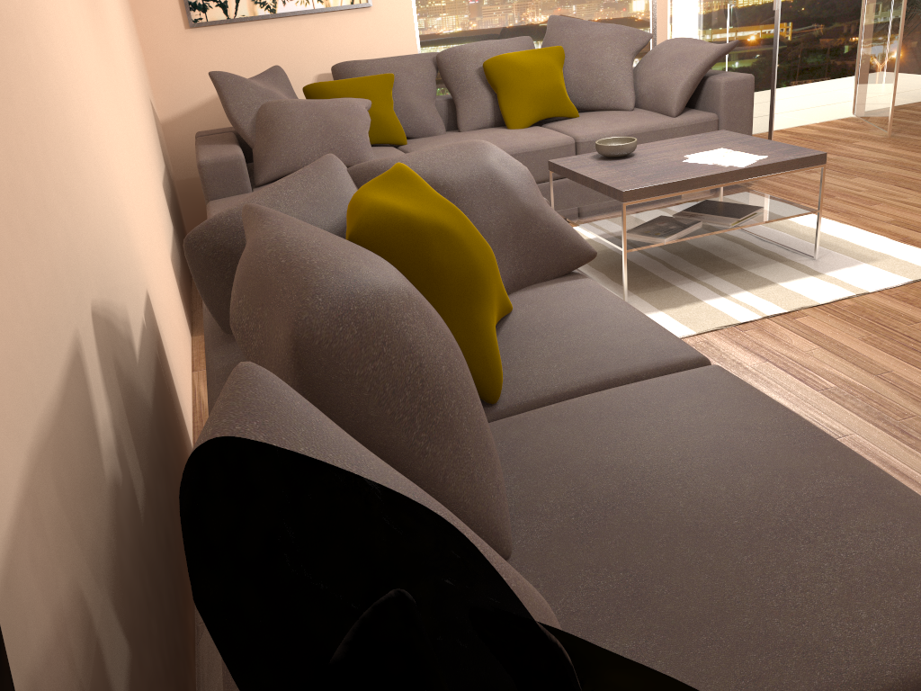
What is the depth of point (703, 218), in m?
4.115
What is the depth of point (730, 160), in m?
3.986
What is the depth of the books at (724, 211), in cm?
414.8
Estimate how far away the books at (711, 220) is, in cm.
411.8
